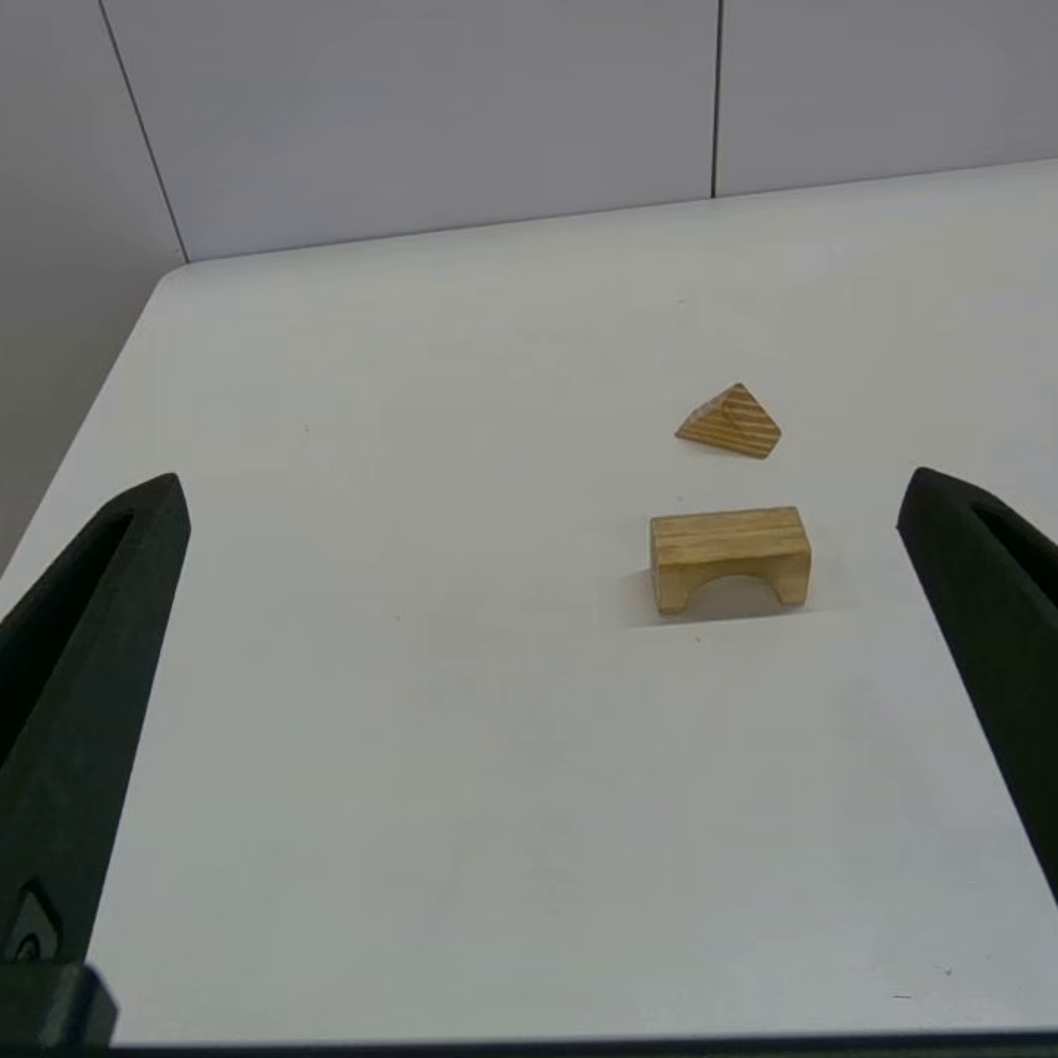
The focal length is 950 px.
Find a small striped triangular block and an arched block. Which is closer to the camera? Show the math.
Small striped triangular block: at (731, 423), depth: about 47.4 cm
Arched block: at (731, 559), depth: about 37.3 cm
Depths: 37.3 < 47.4
Closer to the camera: arched block
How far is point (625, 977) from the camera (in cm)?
28.4
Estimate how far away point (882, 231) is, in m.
0.64
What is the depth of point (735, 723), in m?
0.35
